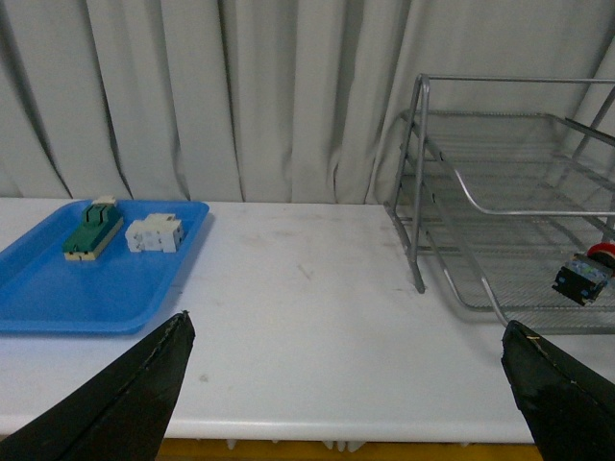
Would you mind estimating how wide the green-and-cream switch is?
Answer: It measures about 0.054 meters.
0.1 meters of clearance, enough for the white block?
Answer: Yes
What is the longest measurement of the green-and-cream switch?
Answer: It's 0.118 meters long.
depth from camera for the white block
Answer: 0.580 meters.
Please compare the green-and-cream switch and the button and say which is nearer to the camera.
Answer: That's the button.
